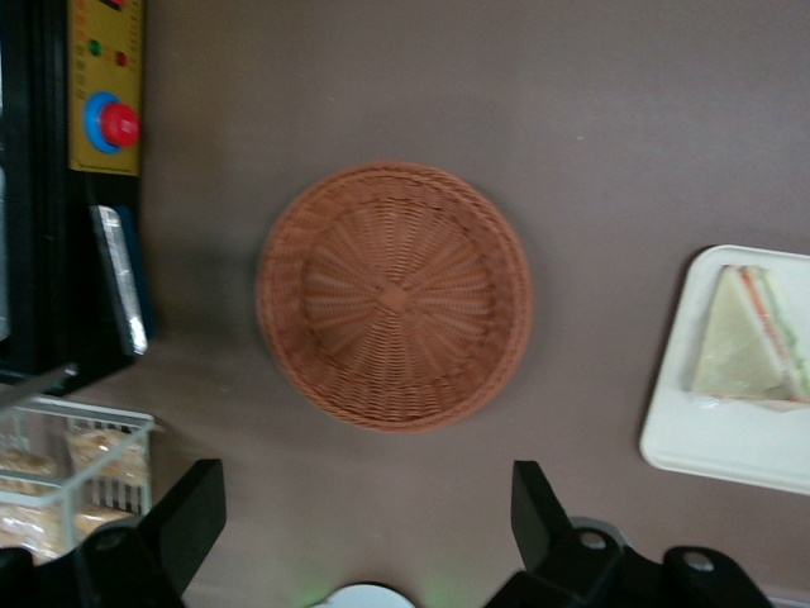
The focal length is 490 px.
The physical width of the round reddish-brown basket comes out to 0.29 m.
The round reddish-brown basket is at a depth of 0.56 m.
